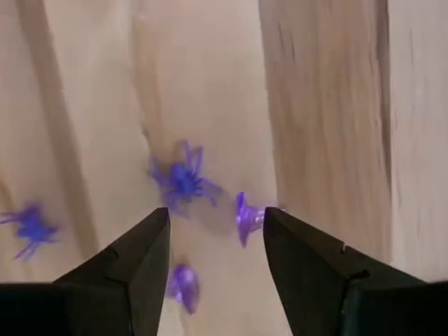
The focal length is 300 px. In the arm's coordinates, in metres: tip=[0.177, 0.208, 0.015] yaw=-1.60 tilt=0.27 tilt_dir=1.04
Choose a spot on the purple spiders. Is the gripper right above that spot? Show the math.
Purple spiders: pixel (185, 180)
Going straight down, the gripper lands at: (229, 198)
Error right in the image ≈ -0.019 m
Error up in the image ≈ 0.007 m
Image right, in the arm's axes = (cos(yaw), sin(yaw)) = (cos(-1.60), sin(-1.60)) = (-0.029, -1.000)
Image up, in the arm's axes = (-sin(yaw), cos(yaw)) = (1.000, -0.029)
Move = error right · image right + error up · image up = -0.019 · (-0.029, -1.000) + 0.007 · (1.000, -0.029) = (0.008, 0.019) m
Goal = tip + move = (0.177, 0.208) + (0.008, 0.019) = (0.185, 0.227) m
Length of the move = √(0.008² + 0.019²) = 0.021 m
Lined up (within 0.02 m)? 0.021 ≥ 0.02, so no
